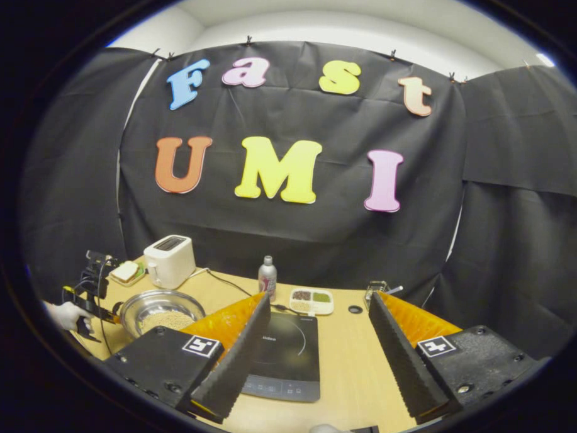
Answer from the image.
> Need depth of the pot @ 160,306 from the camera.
It's roughly 47.5 cm from the lens.
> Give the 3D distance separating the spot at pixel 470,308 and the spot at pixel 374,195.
Around 73.9 cm.
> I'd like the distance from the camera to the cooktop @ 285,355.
38.3 cm.
